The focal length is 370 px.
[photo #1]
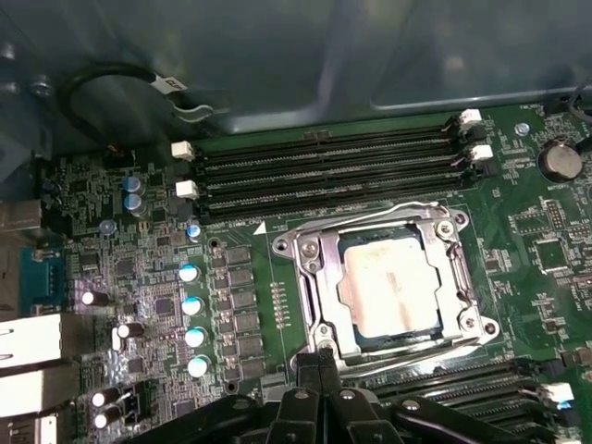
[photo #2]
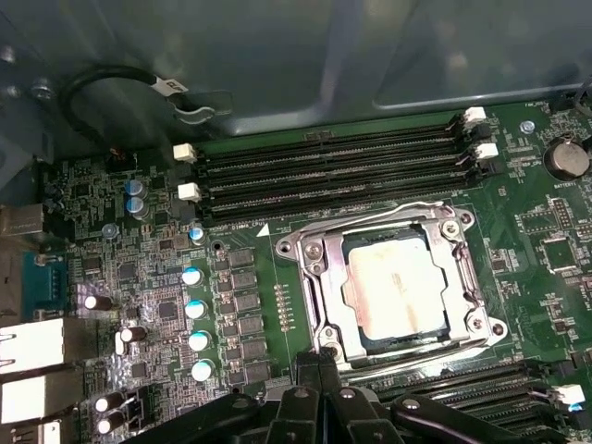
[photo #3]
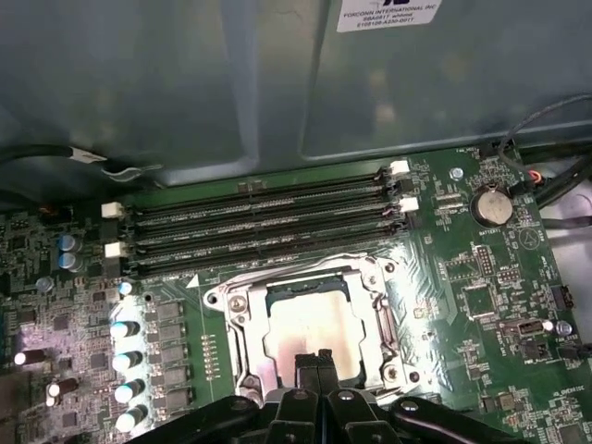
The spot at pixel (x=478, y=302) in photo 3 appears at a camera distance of 20 centimeters.
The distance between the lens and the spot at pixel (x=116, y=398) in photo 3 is 17 centimeters.
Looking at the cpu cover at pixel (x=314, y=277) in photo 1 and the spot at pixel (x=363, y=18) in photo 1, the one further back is the cpu cover at pixel (x=314, y=277) in photo 1.
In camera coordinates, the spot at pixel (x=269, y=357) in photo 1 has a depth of 17 centimeters.
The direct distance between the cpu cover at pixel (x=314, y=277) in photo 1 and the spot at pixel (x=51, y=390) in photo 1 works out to 11 centimeters.
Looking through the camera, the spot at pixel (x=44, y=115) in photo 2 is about 14 centimeters away.
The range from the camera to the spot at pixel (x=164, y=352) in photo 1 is 16 centimeters.
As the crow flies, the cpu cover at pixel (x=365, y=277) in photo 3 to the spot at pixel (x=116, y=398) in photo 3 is 13 centimeters.
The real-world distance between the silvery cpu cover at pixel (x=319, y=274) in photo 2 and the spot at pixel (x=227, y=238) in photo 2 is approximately 5 centimeters.
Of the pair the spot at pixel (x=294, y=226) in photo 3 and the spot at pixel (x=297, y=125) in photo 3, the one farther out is the spot at pixel (x=294, y=226) in photo 3.
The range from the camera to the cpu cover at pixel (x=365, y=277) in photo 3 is 19 centimeters.
